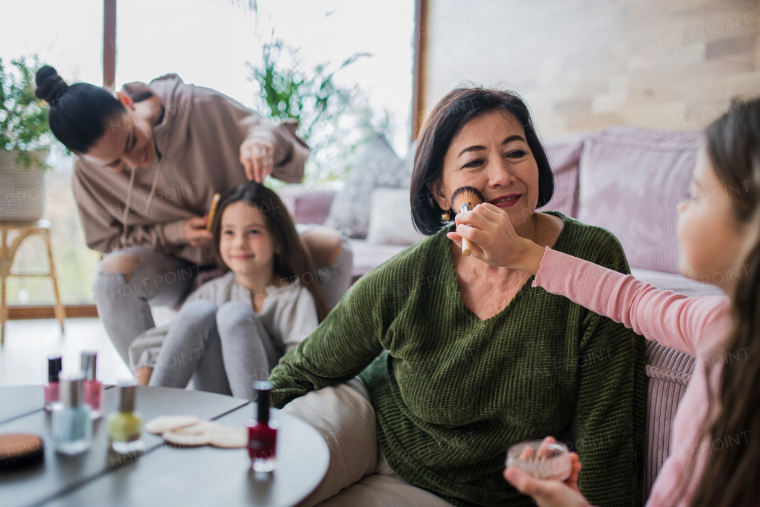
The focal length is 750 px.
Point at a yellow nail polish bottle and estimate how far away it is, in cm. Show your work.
Position in the image: (125, 423)
Edges: (124, 453), (126, 384)
Apparent span = √((126 - 124)² + (453 - 384)²) = 69 px
True span ≈ 7.3 cm
Depth = focal length · true span / apparent span = 750 · 7.3 / 69 = 79.3 cm
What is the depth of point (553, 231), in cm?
102.9
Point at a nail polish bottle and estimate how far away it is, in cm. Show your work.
Position in the image: (261, 431)
Edges: (261, 471), (262, 381)
Apparent span = √((262 - 261)² + (471 - 381)²) = 90 px
True span ≈ 9.2 cm
Depth = focal length · true span / apparent span = 750 · 9.2 / 90 = 76.7 cm
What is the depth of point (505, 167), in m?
1.00
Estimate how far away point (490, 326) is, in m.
0.98
